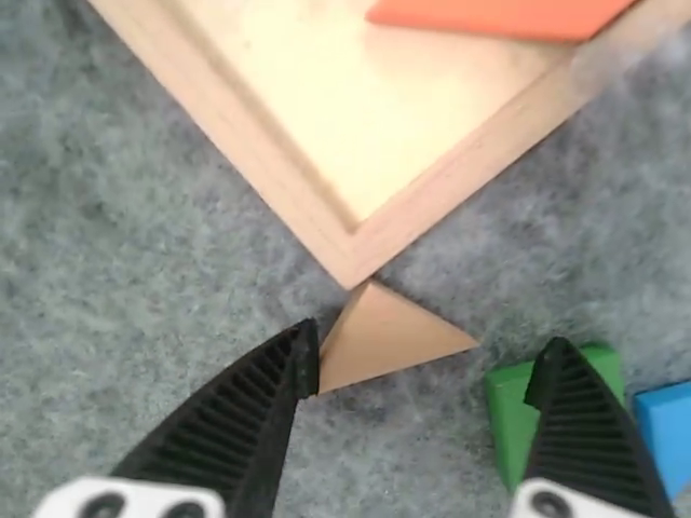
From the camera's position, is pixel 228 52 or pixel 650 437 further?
pixel 650 437

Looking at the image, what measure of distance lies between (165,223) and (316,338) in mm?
46

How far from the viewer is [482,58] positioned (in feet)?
0.37

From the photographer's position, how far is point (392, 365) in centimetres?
12.5

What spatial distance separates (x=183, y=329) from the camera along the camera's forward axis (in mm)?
125

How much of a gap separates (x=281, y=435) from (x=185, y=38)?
0.280 feet

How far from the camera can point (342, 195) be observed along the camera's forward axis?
119 mm

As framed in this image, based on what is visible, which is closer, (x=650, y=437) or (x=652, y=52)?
(x=652, y=52)

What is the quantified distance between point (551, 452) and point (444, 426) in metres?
0.06

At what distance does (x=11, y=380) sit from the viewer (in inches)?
4.88

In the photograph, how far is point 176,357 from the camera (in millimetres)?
127

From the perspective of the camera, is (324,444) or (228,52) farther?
(324,444)

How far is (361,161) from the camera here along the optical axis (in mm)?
118

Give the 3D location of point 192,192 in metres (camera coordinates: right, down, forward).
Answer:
(-0.039, -0.016, 0.117)

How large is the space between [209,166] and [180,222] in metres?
0.02

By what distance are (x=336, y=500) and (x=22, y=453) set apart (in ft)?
0.28

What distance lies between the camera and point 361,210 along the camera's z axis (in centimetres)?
12.0

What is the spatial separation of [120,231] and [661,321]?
0.483 feet

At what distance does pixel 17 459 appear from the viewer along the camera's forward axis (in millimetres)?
130

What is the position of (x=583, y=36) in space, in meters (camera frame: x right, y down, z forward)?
(0.051, -0.050, 0.110)

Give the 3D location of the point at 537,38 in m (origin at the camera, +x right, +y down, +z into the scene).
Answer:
(0.041, -0.050, 0.112)
